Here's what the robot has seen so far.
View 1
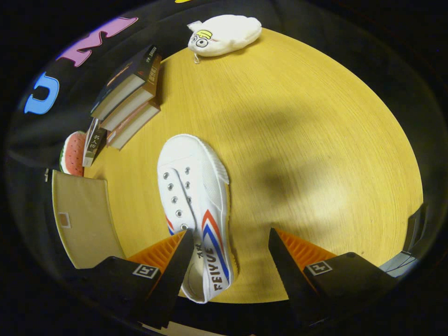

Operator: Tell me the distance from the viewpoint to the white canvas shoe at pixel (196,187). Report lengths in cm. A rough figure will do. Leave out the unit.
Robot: 16
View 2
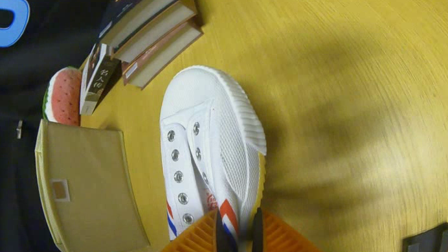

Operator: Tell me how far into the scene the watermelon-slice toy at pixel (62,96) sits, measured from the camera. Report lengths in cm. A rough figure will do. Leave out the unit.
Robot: 56
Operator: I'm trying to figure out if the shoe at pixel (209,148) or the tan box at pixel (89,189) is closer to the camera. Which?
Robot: shoe
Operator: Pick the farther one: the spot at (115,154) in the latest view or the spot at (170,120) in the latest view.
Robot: spot at (115,154) in the latest view
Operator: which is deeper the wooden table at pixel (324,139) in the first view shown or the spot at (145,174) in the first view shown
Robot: spot at (145,174) in the first view shown
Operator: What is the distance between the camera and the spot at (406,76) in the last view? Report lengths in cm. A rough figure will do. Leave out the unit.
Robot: 15
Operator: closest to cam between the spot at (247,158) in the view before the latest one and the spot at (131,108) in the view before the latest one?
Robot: spot at (247,158) in the view before the latest one
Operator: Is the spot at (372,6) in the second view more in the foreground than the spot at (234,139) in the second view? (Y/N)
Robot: N
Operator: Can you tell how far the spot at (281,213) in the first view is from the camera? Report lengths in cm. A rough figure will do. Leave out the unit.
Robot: 16
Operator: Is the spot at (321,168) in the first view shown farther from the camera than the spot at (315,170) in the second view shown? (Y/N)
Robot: N
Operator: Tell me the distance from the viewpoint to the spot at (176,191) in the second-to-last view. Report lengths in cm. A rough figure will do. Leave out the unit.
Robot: 17
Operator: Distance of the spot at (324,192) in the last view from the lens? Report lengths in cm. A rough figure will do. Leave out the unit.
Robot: 19
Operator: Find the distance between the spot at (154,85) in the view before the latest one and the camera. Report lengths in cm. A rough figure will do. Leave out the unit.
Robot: 27
